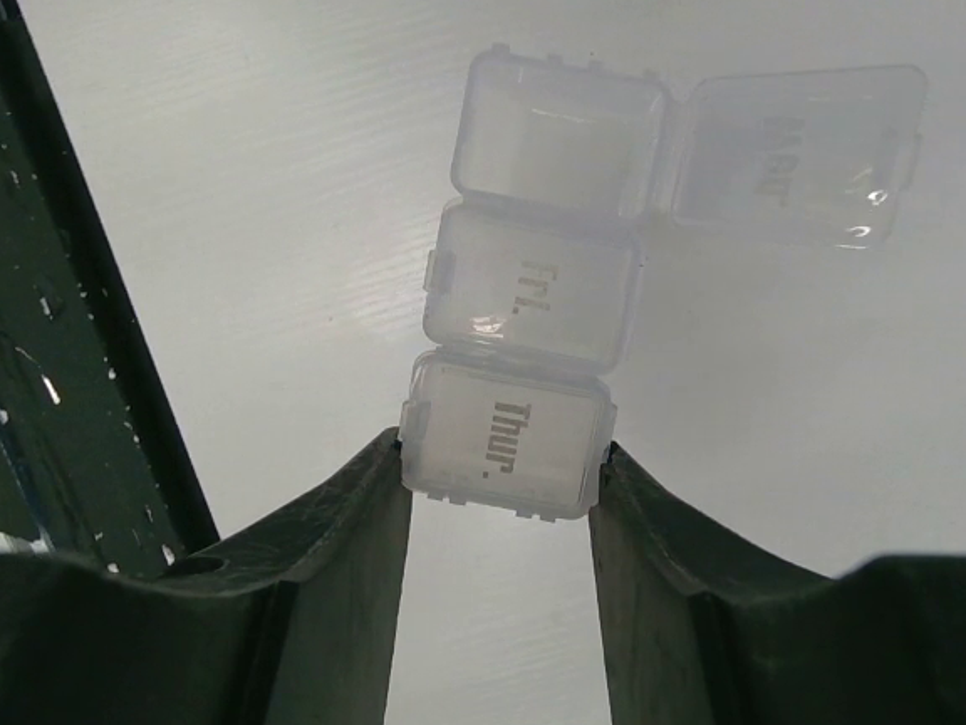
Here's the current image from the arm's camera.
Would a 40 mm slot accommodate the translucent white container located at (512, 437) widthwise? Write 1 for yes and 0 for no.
1

